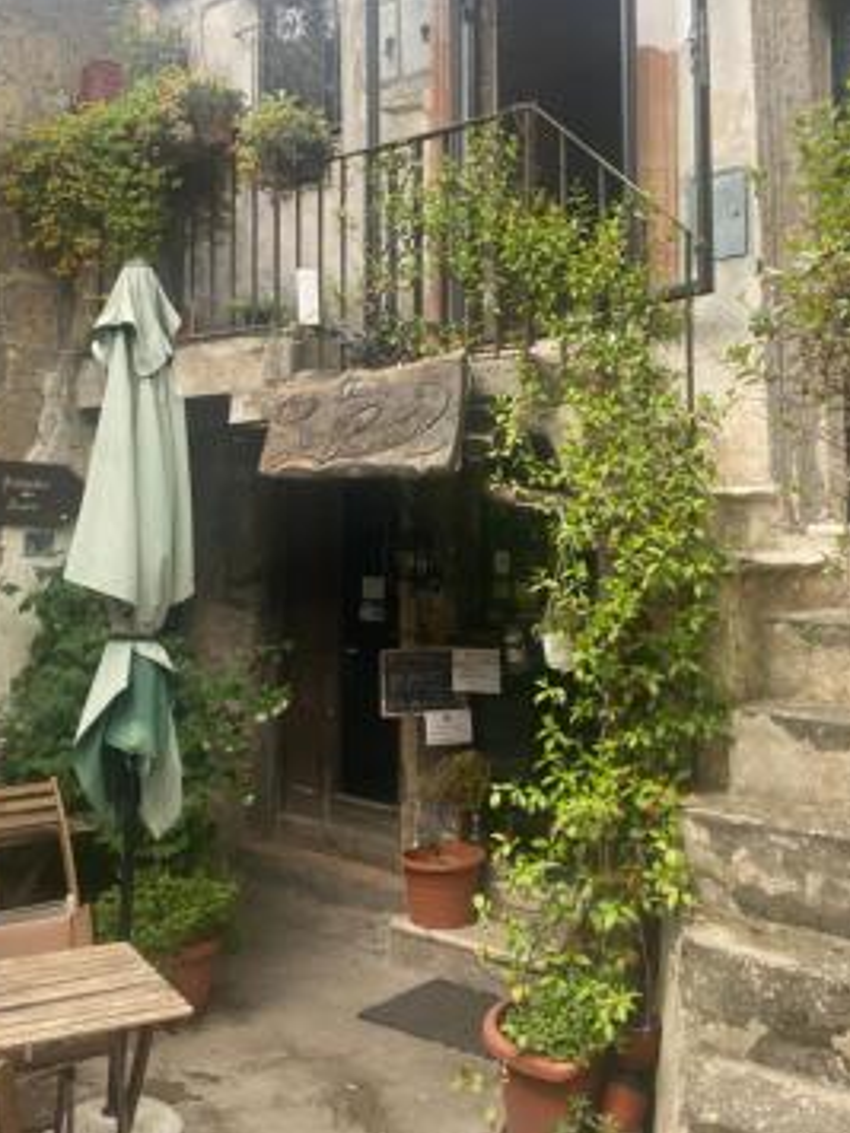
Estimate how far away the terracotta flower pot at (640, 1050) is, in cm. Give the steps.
Edge pixels: (639, 1022), (639, 1073)
Physical size ≈ 16.5 cm
Size in the image = 1073 − 1022 = 51 px
Focal length ≈ 1190 px
Distance = focal length × physical size / size in the image = 1190 × 16.5 / 51 = 385.0 cm
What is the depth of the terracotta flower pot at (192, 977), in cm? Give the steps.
Edge pixels: (200, 940), (200, 1016)
Physical size ≈ 33.6 cm
Size in the image = 1016 − 940 = 76 px
Distance = focal length × physical size / size in the image = 1190 × 33.6 / 76 = 526.1 cm
